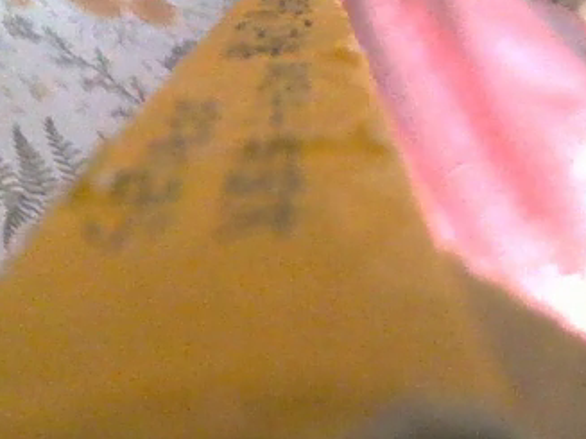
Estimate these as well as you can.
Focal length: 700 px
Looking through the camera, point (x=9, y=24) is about 0.421 m away.
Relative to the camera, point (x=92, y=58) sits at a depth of 0.442 m.
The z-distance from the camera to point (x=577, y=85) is 0.328 m.
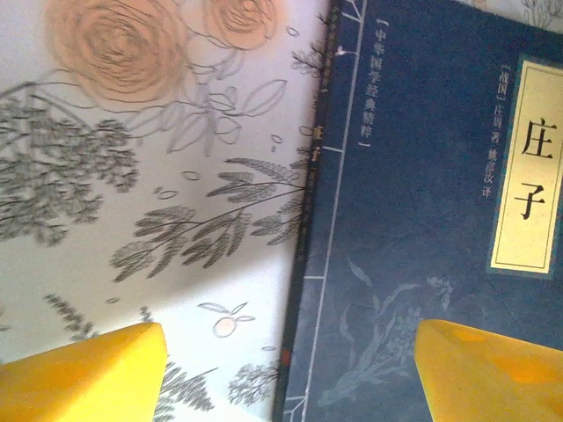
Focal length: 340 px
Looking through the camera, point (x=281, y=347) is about 0.140 m away.
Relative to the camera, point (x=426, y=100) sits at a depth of 0.138 m.
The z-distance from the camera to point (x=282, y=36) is 0.126 m.
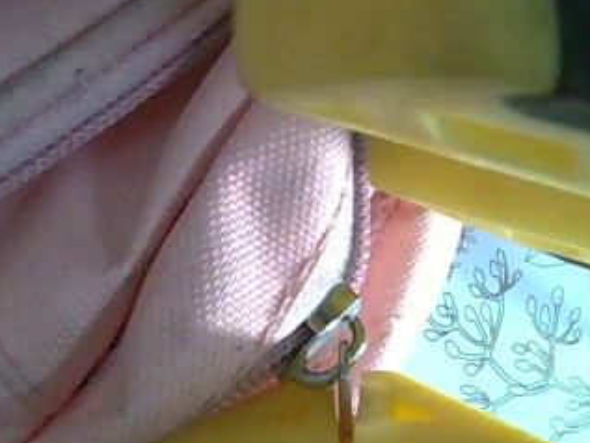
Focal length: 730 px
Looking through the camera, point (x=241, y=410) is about 0.082 m away.
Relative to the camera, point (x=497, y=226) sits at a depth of 0.095 m.
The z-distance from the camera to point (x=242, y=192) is 0.082 m.
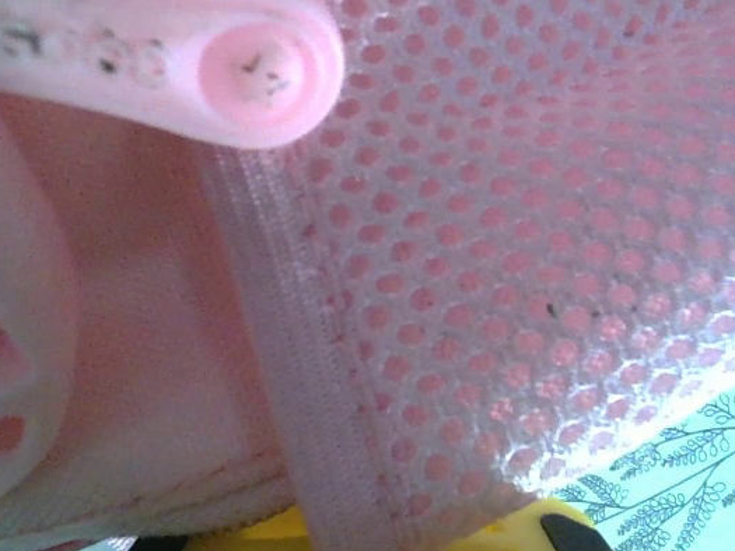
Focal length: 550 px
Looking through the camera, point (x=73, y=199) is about 0.063 m away.
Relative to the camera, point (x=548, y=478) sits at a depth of 0.064 m.
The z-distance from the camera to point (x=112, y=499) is 0.065 m.
